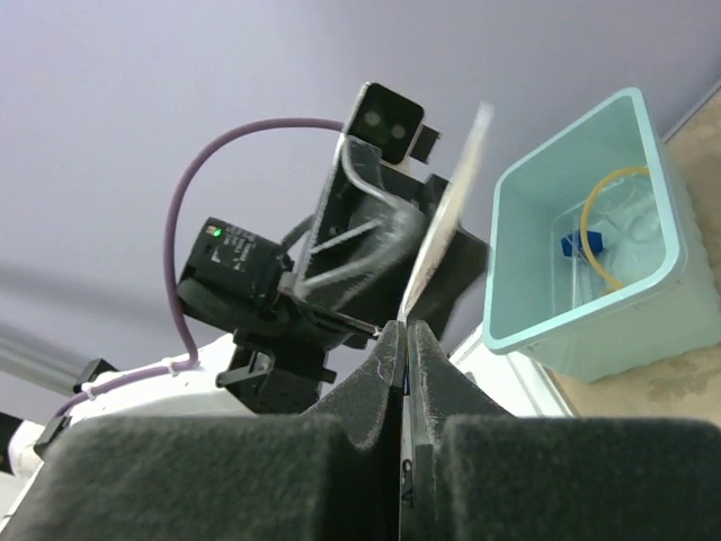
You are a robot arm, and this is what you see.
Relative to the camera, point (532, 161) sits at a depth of 62.0 cm.
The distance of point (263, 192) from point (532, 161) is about 36.6 cm.
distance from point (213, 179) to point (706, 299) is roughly 59.3 cm
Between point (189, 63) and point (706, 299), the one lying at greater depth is point (189, 63).
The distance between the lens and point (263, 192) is 69.4 cm.
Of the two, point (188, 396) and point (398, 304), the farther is point (188, 396).
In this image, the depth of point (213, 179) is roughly 68.3 cm.
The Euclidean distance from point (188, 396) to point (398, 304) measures 24.4 cm.
